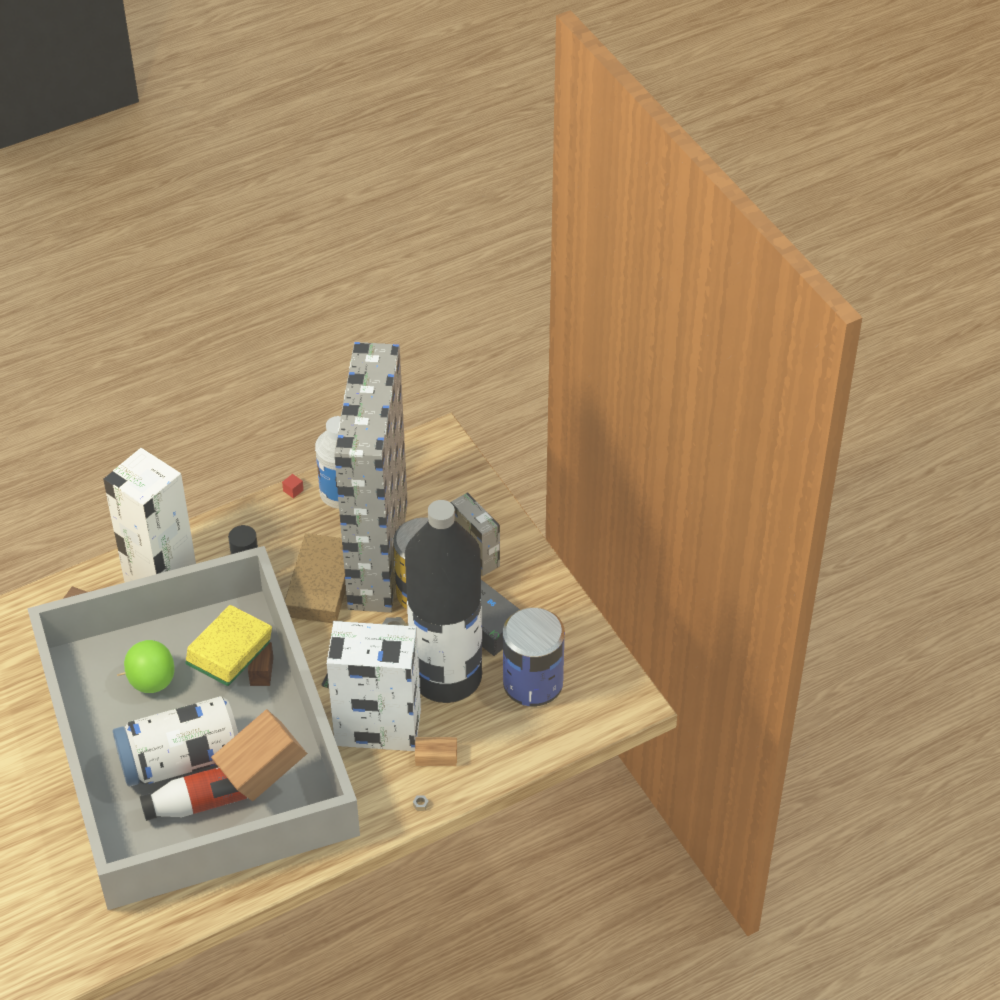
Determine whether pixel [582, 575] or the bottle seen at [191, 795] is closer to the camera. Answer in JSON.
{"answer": "bottle seen at [191, 795]"}
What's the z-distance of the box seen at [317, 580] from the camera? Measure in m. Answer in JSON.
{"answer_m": 2.81}
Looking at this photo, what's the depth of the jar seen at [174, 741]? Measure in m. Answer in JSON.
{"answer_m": 2.59}
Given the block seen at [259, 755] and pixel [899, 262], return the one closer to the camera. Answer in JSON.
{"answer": "block seen at [259, 755]"}
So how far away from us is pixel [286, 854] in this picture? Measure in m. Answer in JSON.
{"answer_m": 2.57}
